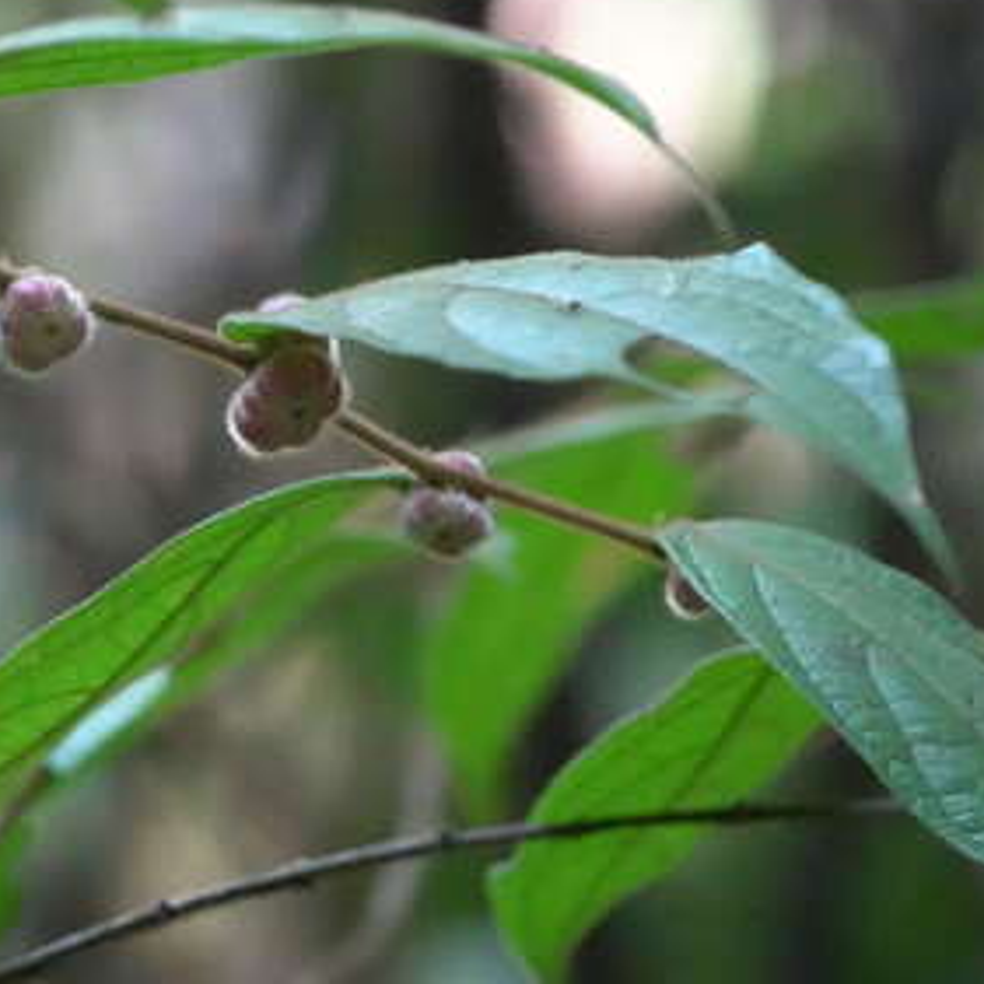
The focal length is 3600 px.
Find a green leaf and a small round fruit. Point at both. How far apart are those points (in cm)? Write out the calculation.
Green leaf: at (162, 54), depth ~ 33.3 cm
Small round fruit: at (285, 400), depth ~ 34.2 cm
Difference across the image ~ 3.4 cm
Depth difference = 34.2 - 33.3 = 0.9 cm
Distance = sqrt(difference across the image**2 + depth difference**2) = sqrt(3.4**2 + 0.9**2) = 3.5 cm
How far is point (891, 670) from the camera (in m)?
0.319
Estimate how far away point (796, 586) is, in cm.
32.9
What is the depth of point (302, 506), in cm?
37.3
